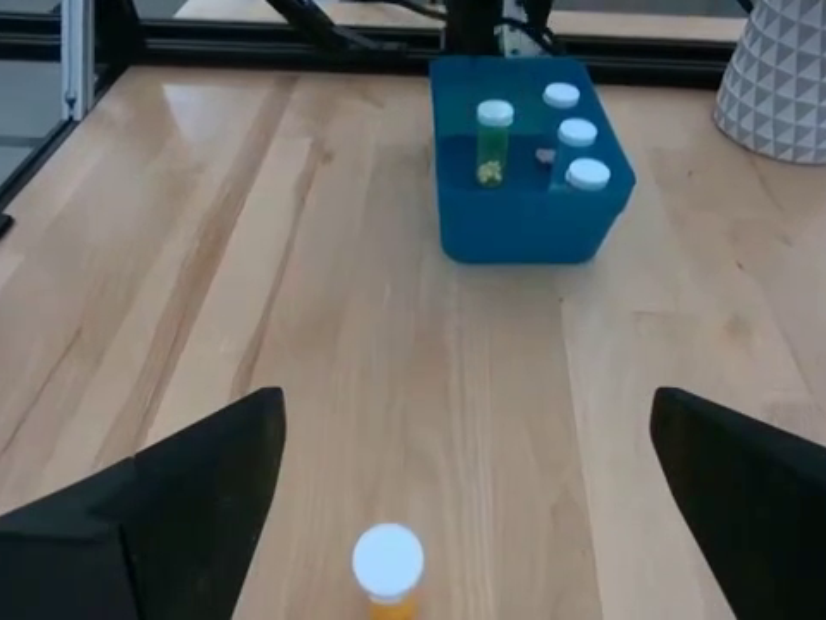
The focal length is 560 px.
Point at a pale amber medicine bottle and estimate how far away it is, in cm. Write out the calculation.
Position in the image: (389, 548)
Endpoints: (355, 571), (422, 571)
Size in pixels = 422 - 355 = 67 px
True size ~ 2.4 cm
Distance from the camera = focal length * true size / size in pixels = 560 * 2.4 / 67 = 20.1 cm
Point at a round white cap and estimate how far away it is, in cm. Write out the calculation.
Position in the image: (589, 173)
Endpoints: (567, 174), (610, 174)
Size in pixels = 610 - 567 = 43 px
True size ~ 2.7 cm
Distance from the camera = focal length * true size / size in pixels = 560 * 2.7 / 43 = 35.2 cm
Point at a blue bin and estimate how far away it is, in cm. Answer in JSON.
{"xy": [517, 223], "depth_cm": 35.5}
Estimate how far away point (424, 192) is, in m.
0.442
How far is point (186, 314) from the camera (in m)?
0.356
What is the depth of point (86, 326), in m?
0.349
